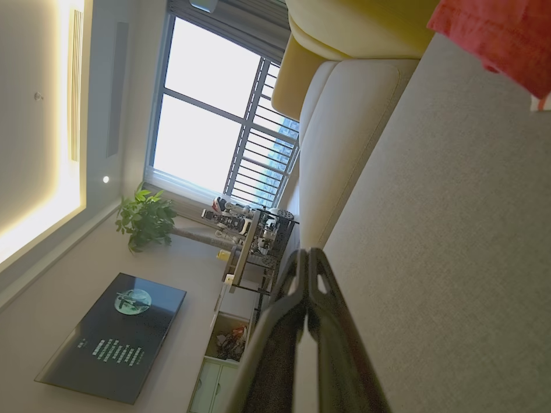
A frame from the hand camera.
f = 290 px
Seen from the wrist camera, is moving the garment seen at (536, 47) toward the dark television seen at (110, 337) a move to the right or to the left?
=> Left
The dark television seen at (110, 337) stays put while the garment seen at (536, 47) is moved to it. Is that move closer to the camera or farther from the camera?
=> Farther
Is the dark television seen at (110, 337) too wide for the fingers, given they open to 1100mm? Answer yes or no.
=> No
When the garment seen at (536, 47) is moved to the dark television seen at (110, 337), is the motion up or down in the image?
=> Down
